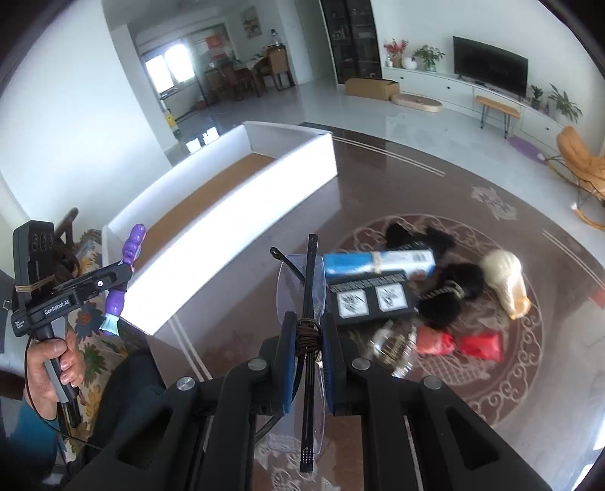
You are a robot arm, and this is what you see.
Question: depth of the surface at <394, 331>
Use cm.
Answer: around 23.4 centimetres

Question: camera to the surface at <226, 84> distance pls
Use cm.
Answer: around 350.3 centimetres

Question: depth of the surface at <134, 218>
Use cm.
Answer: around 47.2 centimetres

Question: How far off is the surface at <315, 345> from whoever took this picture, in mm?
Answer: around 108 millimetres

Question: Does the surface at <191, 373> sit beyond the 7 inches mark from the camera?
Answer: yes

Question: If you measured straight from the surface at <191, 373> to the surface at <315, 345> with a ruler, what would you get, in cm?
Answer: around 26.7 centimetres

